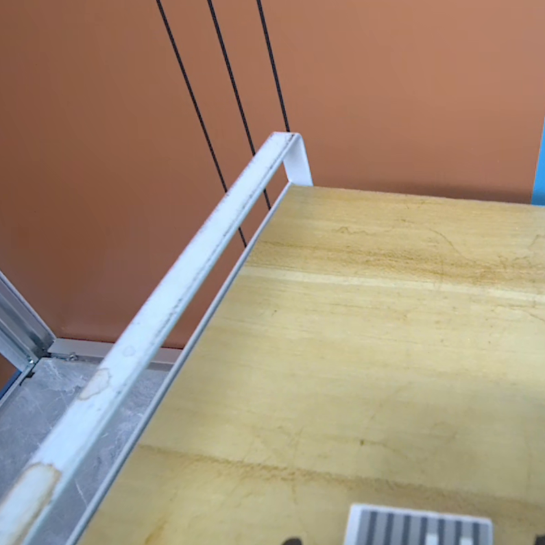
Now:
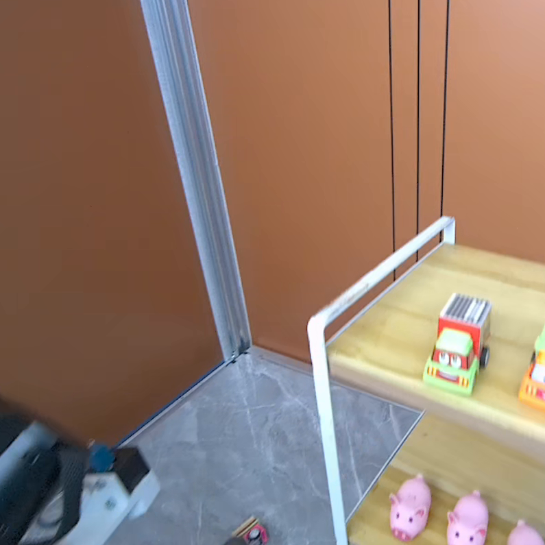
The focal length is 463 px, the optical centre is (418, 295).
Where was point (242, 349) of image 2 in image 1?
[40, 350]
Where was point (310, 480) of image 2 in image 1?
hidden
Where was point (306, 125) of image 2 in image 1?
out of view
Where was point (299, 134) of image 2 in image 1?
out of view
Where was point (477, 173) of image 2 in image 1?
[325, 13]
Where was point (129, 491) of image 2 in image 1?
out of view
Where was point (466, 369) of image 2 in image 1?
out of view
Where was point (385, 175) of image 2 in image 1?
[156, 41]
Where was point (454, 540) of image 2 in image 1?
out of view
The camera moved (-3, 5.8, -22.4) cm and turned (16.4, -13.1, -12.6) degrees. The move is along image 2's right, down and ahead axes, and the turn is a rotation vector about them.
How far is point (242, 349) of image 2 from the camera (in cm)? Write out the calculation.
In image 1: (40, 350)
Lens distortion: small
With the camera's turn undone = (40, 350) rotated by (-16.4, 13.1, 12.6) degrees = (162, 406)
Shift in x = 162 - 242 = -80 px
Pixels from centre = 162 - 418 = -256 px
Depth = (focal length * move right - pixels from centre * move ahead) / shift = (463 * (-3) - (-256) * (-22.4)) / (-80) = (-1389 - 5734.4) / (-80) = -7123.4 / (-80) = 89.0 cm
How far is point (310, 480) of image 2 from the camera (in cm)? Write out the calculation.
In image 1: hidden, so can't triangulate
Depth by eye ≈ 62.6 cm
